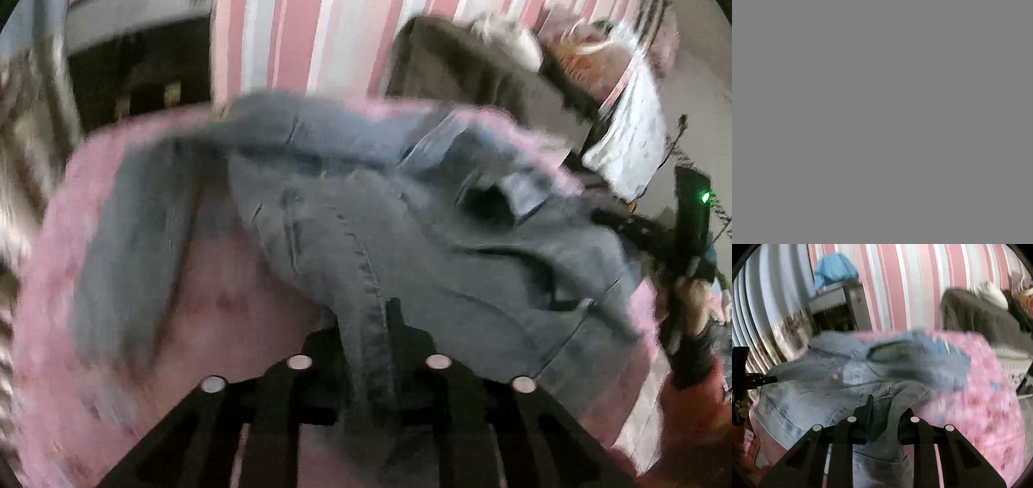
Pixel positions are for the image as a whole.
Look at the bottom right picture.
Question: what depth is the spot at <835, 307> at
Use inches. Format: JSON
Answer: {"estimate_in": 25.4}

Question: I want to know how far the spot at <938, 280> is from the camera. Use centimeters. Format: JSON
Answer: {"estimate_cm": 62.0}

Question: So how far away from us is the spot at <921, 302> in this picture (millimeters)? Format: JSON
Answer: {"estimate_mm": 783}

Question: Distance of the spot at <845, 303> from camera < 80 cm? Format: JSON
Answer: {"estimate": true}

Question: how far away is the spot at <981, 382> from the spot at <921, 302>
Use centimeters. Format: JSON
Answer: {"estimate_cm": 79.8}

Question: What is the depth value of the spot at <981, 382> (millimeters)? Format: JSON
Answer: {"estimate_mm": 214}

